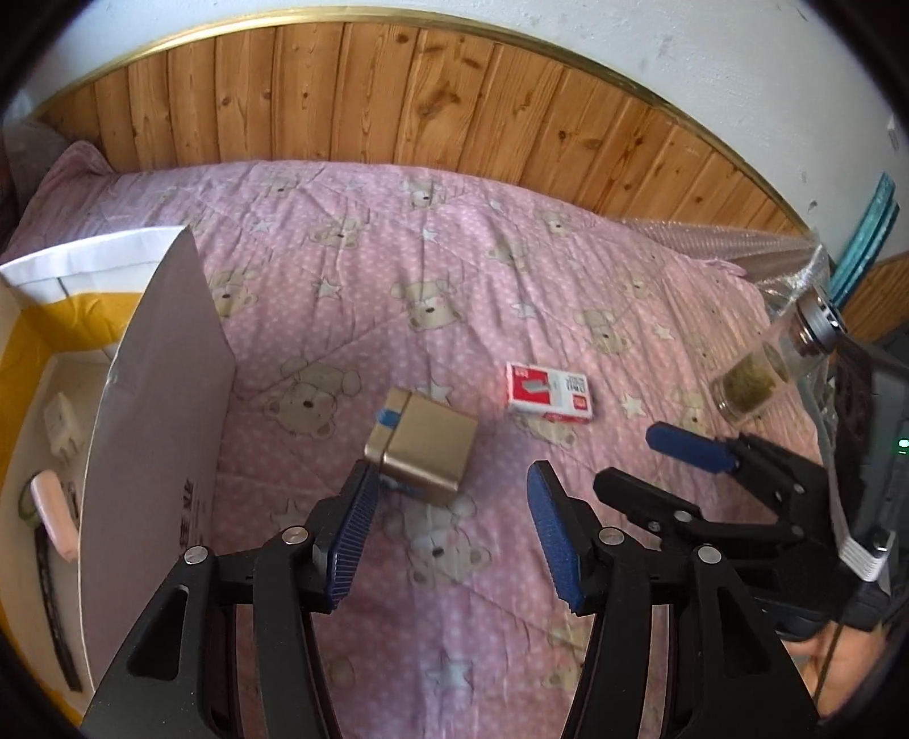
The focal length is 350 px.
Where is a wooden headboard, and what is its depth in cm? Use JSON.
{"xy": [397, 102], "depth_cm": 34.4}
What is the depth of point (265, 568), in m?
0.062
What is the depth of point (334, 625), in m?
0.151
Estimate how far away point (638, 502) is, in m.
0.130
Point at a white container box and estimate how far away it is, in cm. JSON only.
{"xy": [153, 398], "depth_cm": 10.6}
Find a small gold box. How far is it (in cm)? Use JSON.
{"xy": [423, 448], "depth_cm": 17.6}
